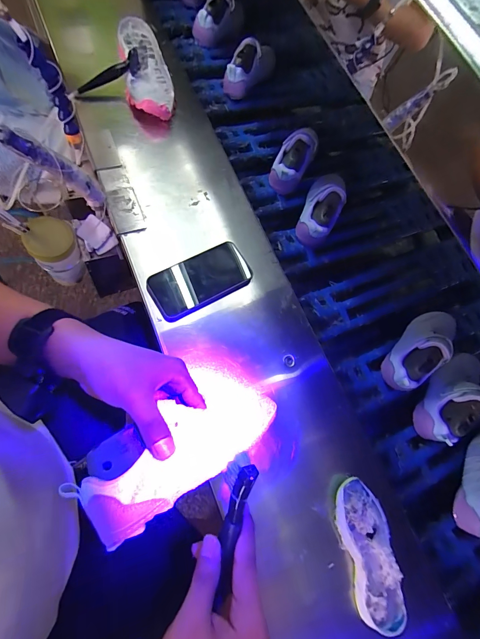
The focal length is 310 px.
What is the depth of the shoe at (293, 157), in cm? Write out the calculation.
Edge pixels: (312, 129), (275, 191)
Real size parallel to the image plane ~ 14.7 cm
Apparent size = sqrt((312 - 275)**2 + (191 - 129)**2) = 72 px
Depth = focal length * real size / apparent size = 310 * 14.7 / 72 = 63.3 cm
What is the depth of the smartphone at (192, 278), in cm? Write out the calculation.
Edge pixels: (155, 304), (244, 260)
Real size parallel to the image plane ~ 16.1 cm
Apparent size = sqrt((244 - 155)**2 + (304 - 260)**2) = 99 px
Depth = focal length * real size / apparent size = 310 * 16.1 / 99 = 50.4 cm
